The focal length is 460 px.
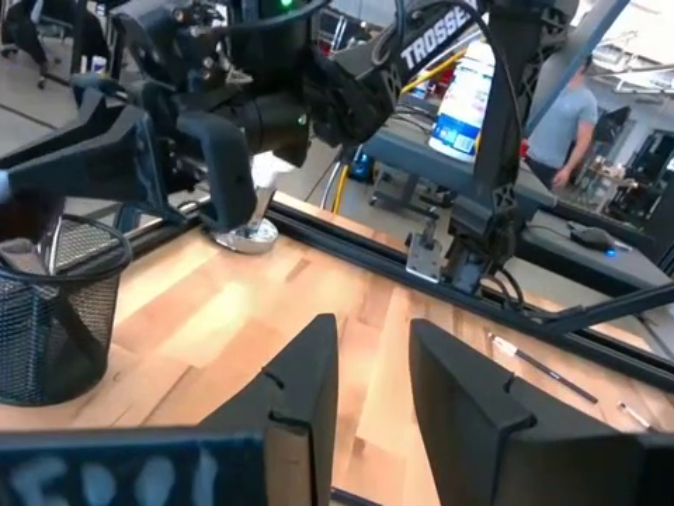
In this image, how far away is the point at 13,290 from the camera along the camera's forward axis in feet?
0.829

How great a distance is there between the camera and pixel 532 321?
62.6 cm

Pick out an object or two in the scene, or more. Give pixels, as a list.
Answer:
- small shiny dish [247,232]
- black mesh cup [37,323]

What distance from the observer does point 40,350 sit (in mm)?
274

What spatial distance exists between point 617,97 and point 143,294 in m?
4.741

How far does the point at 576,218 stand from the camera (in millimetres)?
1144

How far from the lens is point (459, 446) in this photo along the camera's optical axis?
0.074 m

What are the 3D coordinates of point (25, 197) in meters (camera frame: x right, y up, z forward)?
(-0.174, 0.031, 0.252)

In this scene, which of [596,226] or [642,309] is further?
[596,226]

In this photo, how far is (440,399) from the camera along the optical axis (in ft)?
0.270

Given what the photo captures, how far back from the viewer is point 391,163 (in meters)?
0.947

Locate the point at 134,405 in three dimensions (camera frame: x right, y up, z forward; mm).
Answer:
(-140, -105, 312)

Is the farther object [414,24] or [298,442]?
[414,24]

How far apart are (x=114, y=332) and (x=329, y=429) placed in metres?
0.340

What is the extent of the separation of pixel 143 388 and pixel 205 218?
0.150m

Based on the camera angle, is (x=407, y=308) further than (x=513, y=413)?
Yes

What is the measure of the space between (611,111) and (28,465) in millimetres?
4950

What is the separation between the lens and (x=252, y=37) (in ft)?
0.970
